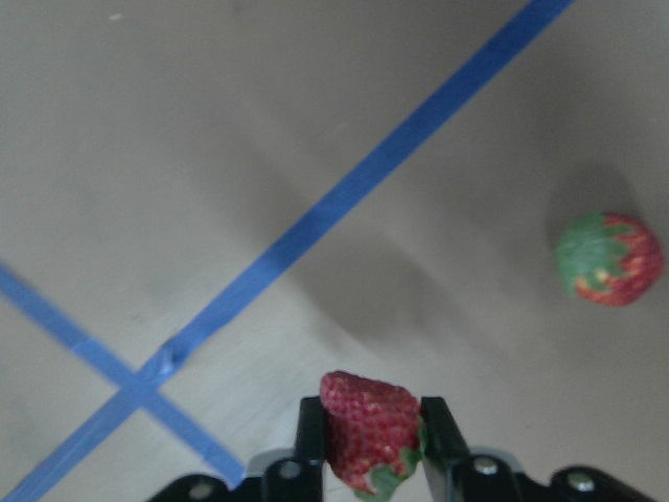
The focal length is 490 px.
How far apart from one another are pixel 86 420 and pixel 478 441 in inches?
5.98

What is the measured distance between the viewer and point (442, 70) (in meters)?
0.160

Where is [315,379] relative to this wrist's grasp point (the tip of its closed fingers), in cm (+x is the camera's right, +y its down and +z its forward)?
(-2.0, -1.0, 2.3)

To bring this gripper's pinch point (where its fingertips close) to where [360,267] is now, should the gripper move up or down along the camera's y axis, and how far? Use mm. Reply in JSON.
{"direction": "up", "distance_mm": 53}

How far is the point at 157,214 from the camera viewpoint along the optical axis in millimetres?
166

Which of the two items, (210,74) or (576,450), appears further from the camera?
(576,450)

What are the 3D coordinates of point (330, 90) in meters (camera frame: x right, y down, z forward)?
(-0.002, -0.053, 0.160)

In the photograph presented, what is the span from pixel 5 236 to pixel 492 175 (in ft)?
0.555

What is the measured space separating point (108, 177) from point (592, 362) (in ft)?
0.624

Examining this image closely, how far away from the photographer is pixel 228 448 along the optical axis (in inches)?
7.42

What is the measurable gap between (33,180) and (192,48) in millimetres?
69

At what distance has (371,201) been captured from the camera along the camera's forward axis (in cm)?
16.9

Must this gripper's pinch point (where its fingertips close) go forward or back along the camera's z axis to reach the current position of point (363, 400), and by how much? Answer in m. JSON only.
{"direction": "back", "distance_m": 0.027}

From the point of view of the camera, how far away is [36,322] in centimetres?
17.3

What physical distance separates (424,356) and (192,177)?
4.18 inches

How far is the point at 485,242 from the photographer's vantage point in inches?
6.87

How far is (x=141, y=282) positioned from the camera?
172 millimetres

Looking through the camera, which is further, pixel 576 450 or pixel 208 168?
pixel 576 450

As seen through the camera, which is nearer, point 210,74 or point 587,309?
point 210,74

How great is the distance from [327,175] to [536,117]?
74 mm

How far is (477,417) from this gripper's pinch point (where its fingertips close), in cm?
5.3

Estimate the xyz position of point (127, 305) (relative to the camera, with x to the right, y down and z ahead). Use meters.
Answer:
(-0.075, 0.019, 0.173)

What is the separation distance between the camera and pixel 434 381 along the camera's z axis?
0.186m

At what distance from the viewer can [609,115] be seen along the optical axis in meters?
0.166

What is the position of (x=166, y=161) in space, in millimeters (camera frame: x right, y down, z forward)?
(-57, -31, 162)
